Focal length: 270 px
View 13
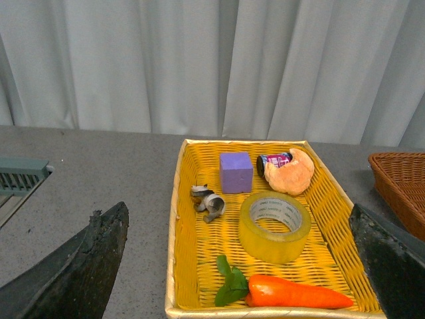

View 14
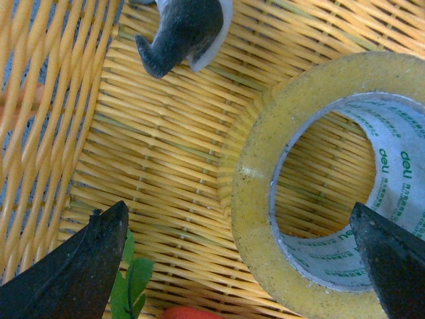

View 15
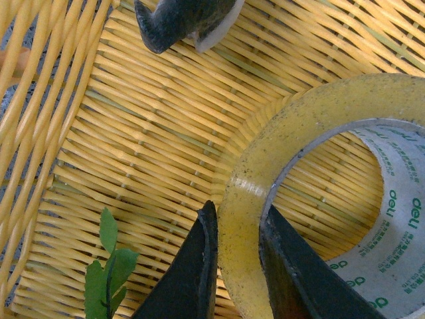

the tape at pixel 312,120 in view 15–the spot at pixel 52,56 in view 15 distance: 100 millimetres
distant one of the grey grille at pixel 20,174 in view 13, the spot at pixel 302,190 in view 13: the grey grille at pixel 20,174 in view 13
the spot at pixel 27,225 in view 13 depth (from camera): 450 millimetres
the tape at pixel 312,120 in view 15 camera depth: 85 millimetres
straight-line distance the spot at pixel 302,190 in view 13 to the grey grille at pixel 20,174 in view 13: 607 millimetres
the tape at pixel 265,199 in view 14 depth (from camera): 98 millimetres
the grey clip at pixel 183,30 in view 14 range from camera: 95 millimetres
